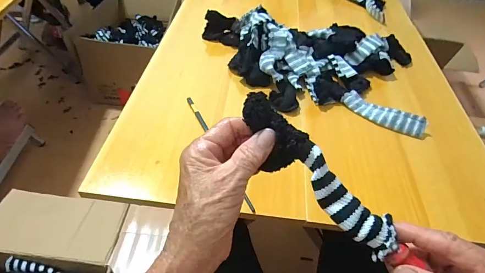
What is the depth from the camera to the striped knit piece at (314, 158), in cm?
26.1
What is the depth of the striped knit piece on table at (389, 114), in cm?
53.1
